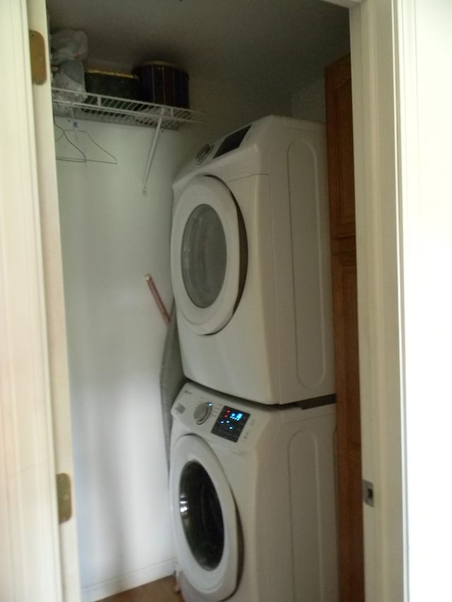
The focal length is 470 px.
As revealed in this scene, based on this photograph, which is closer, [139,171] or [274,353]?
[274,353]

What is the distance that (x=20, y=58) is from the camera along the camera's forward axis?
735 mm

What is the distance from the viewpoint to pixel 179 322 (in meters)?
2.05

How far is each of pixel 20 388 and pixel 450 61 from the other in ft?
3.69

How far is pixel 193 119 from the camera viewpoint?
7.12ft

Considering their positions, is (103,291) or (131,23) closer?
(131,23)

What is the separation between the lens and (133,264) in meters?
2.17

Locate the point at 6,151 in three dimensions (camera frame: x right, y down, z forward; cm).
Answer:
(-34, -23, 72)

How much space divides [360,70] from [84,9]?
1.13 meters

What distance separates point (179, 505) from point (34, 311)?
150cm

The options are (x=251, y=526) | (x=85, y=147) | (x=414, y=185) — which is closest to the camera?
(x=414, y=185)

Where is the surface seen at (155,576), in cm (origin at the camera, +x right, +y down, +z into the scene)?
(-34, 132, 225)

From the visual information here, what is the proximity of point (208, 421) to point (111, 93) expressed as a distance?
4.44 feet

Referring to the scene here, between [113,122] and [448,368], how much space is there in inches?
66.2

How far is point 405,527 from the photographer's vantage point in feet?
3.37

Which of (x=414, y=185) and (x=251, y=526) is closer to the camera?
(x=414, y=185)

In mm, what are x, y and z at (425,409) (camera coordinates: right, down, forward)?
(449, 245, 1061)

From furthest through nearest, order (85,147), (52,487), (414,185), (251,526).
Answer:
(85,147) → (251,526) → (414,185) → (52,487)

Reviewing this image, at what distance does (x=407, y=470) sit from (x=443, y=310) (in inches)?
14.6

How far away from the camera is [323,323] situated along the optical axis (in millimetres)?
1687

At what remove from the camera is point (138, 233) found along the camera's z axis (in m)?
2.17

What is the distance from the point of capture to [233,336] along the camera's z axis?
169 cm

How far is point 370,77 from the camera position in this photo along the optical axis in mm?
1022
